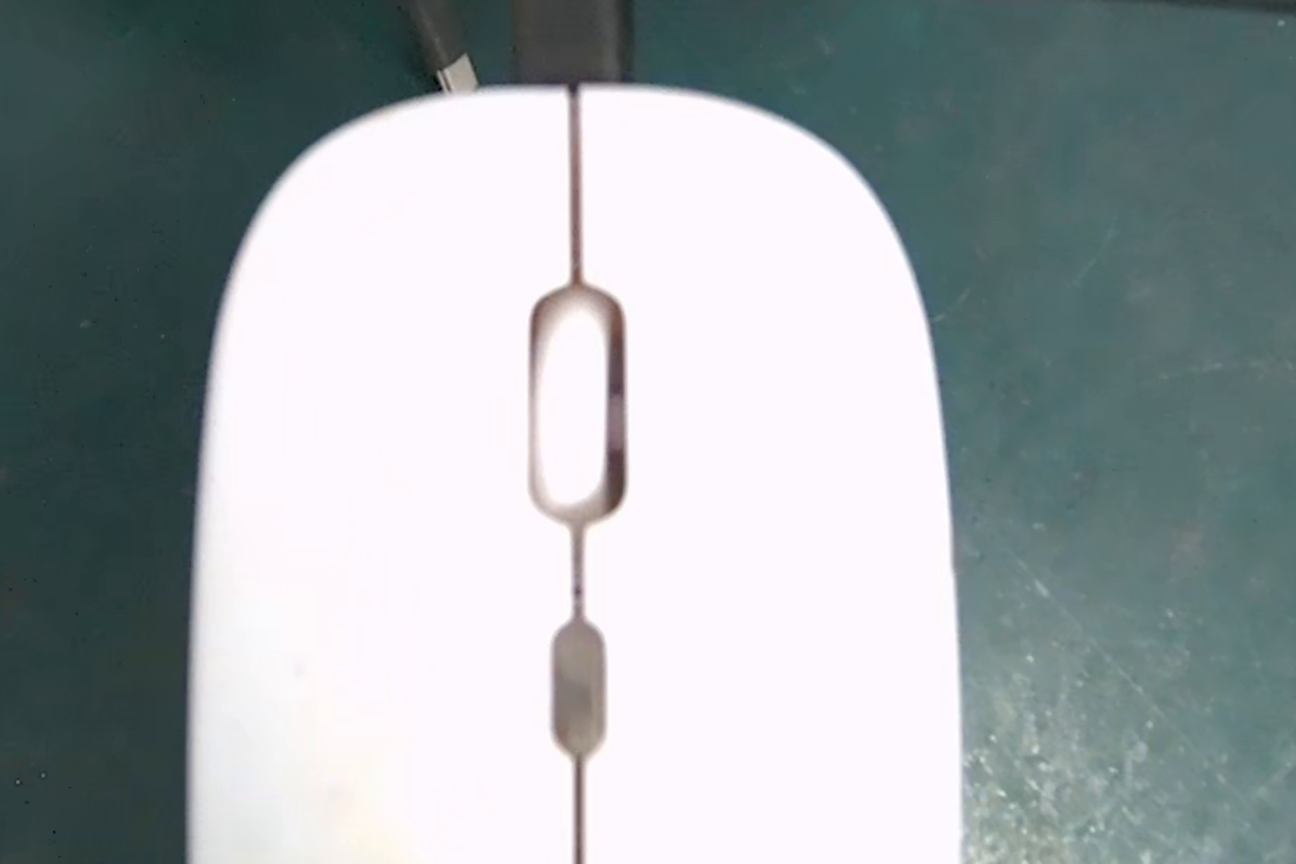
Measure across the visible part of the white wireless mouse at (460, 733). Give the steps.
Real size ~ 5.6 cm
Opposite edges: (191, 733), (959, 733)
Size in the image = 959 - 191 = 768 px
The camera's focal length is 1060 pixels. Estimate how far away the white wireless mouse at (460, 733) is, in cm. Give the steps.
Depth = focal length * real size / size in the image = 1060 * 5.6 / 768 = 7.7 cm
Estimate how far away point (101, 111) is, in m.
0.177
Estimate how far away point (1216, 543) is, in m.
0.187
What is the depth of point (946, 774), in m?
0.079
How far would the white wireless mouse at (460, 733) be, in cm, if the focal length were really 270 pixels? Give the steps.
Depth = focal length * real size / size in the image = 270 * 5.6 / 768 = 2.0 cm
